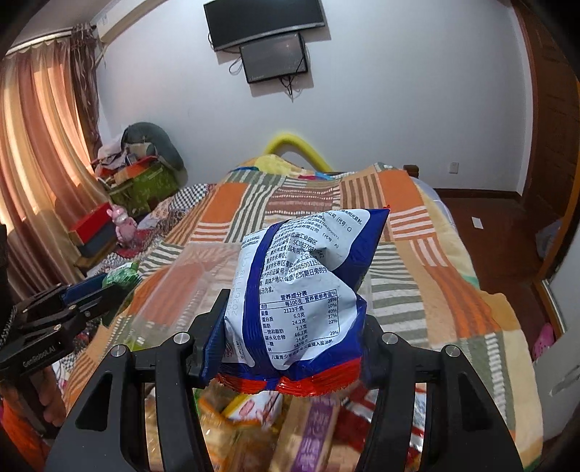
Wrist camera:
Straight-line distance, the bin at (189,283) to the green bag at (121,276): 23 cm.
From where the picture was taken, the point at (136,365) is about 6 cm away.
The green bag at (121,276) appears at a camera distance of 14 cm.
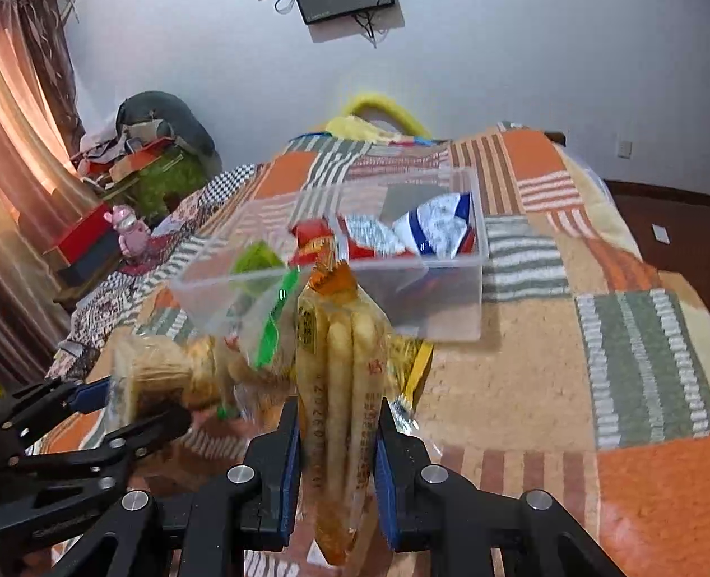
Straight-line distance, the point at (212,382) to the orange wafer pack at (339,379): 12 cm.
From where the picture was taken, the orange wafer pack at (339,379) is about 8 cm away.
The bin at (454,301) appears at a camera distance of 22 cm.
